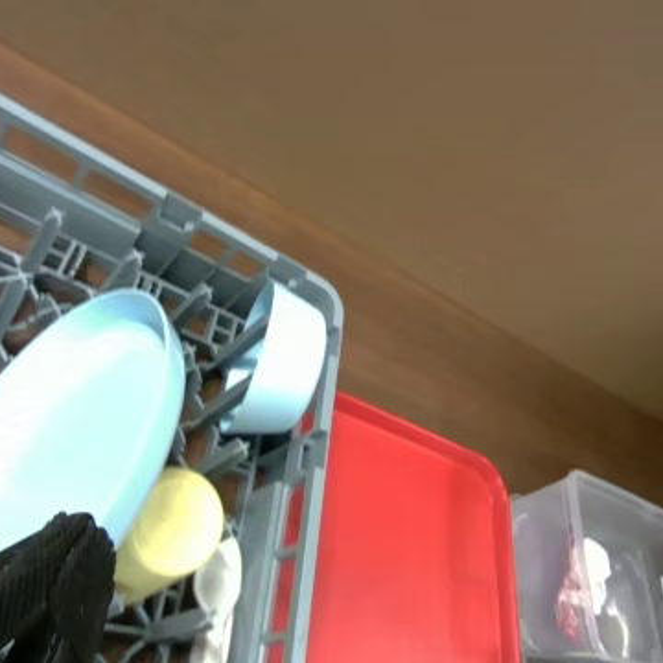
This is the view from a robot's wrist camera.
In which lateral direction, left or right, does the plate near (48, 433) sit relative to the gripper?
The plate near (48, 433) is positioned to the gripper's left.
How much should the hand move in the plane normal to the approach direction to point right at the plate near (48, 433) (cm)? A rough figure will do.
Aligning the claw with the plate near (48, 433) in gripper coordinates takes 19 centimeters left and 12 centimeters down.
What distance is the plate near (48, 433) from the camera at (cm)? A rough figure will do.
Measured from the camera, the plate near (48, 433) is 32 centimeters away.
